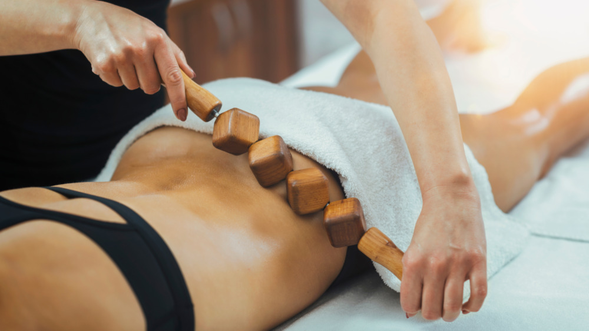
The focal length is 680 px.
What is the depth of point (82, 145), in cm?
96.0
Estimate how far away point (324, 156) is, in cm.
71.2
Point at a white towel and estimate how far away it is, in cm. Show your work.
Location: (347, 155)
Edge pixels: (164, 108), (526, 234)
Span in pixels = √((526 − 164)² + (234 − 108)²) = 383 px
Actual span ≈ 43.8 cm
Depth = focal length × actual span / span in pixels = 680 × 43.8 / 383 = 77.8 cm
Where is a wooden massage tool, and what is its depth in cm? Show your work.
Location: (298, 182)
Edge pixels: (184, 79), (401, 270)
Span in pixels = √((401 − 184)² + (270 − 79)²) = 289 px
Actual span ≈ 29.2 cm
Depth = focal length × actual span / span in pixels = 680 × 29.2 / 289 = 68.7 cm
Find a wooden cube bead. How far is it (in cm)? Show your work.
Location: (270, 160)
Edge pixels: (268, 185), (273, 135)
Span in pixels = √((273 − 268)² + (185 − 135)²) = 50 px
Actual span ≈ 5.1 cm
Depth = focal length × actual span / span in pixels = 680 × 5.1 / 50 = 69.4 cm
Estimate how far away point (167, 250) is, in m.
0.58
